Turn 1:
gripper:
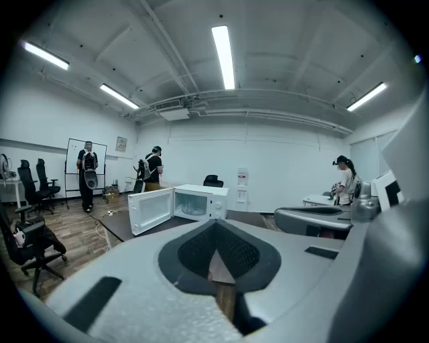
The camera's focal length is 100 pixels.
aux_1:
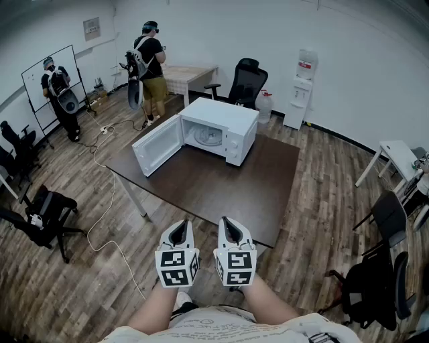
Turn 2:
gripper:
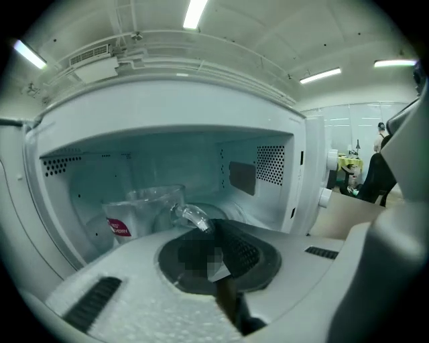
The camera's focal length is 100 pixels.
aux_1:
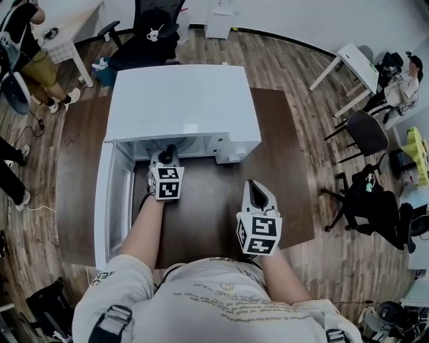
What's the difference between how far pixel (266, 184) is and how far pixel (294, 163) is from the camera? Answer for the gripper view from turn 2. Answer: 0.05 m
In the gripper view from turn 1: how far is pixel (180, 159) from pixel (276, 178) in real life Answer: 2.99 m
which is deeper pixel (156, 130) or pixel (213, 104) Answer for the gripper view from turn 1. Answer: pixel (156, 130)
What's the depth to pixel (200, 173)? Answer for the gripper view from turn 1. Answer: 3.06 m
